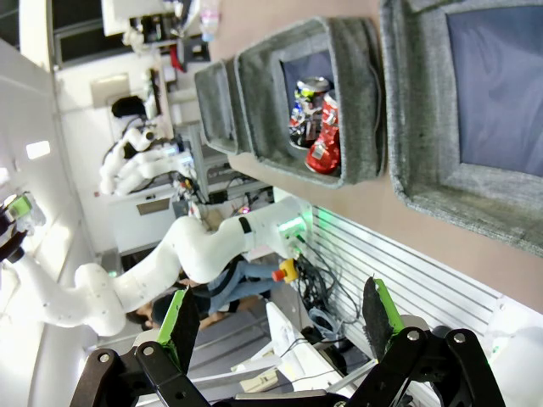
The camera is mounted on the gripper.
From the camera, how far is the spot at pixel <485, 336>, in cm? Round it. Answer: 42
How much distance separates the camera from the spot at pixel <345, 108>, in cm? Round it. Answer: 34
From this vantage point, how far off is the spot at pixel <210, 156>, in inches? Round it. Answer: 88
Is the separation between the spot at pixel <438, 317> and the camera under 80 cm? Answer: yes
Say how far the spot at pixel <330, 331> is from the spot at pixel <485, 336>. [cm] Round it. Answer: 59
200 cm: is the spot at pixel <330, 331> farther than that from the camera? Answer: no
